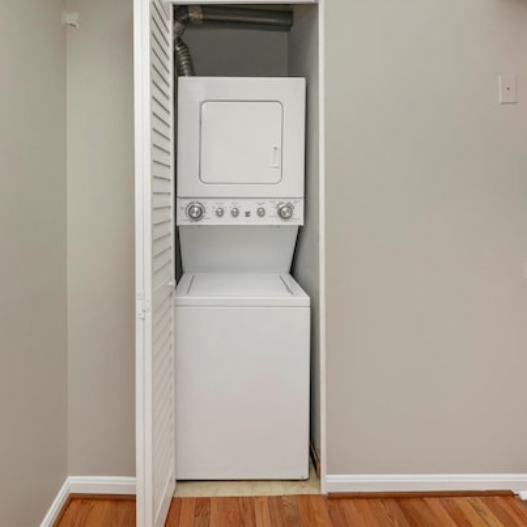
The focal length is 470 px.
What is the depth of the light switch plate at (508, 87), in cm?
201.6
